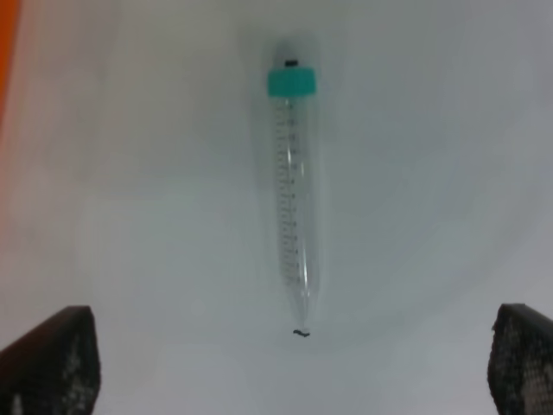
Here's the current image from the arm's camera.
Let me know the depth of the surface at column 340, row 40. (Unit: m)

0.237 meters.

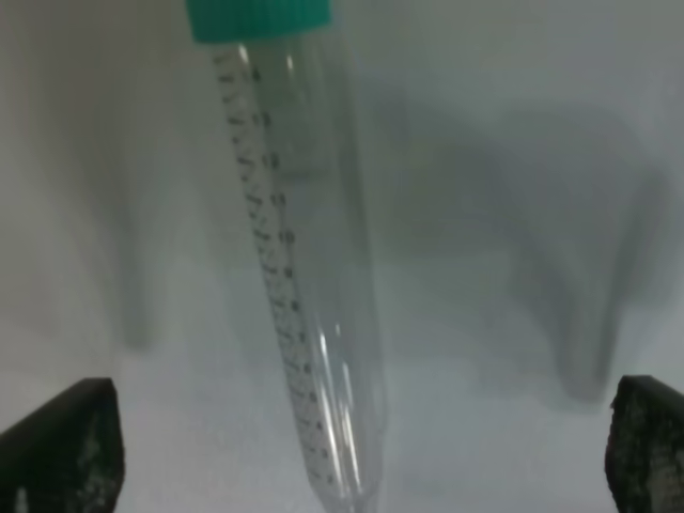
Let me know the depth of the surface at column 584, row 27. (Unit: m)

0.109 meters.

